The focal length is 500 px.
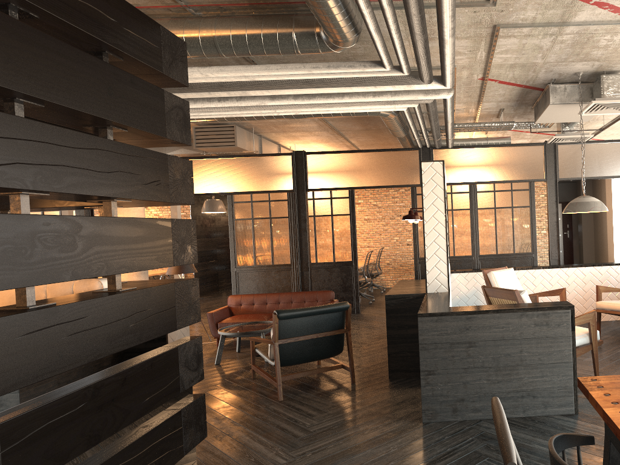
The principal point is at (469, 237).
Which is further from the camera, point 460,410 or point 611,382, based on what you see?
point 460,410

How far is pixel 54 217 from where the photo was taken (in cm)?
214

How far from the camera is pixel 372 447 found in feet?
11.1

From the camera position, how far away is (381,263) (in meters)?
12.7

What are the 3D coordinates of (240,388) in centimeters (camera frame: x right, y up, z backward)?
(-220, -145, -485)

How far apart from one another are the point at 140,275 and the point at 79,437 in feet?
18.6

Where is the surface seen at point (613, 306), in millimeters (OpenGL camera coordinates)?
(1748, -834, -6136)

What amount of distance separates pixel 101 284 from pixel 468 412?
98.6 inches

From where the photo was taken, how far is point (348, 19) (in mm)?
3158

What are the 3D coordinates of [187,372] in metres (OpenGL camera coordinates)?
(-1.76, -0.85, -3.15)

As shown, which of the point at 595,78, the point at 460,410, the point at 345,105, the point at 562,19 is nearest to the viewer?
the point at 460,410

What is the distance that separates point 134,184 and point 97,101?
0.45 meters

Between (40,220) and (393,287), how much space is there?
11.8 feet

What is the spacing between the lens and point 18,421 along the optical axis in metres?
1.93

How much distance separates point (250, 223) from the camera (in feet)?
29.1

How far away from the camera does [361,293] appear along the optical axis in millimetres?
10185

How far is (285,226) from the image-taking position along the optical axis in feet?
29.2

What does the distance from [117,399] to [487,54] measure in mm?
3959

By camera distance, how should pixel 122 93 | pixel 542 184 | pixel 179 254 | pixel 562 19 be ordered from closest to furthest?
pixel 122 93
pixel 179 254
pixel 562 19
pixel 542 184

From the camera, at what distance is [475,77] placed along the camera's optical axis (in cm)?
556

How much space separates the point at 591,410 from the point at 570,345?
0.55 meters

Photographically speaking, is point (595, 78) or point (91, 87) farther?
point (595, 78)

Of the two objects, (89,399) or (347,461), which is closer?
(89,399)
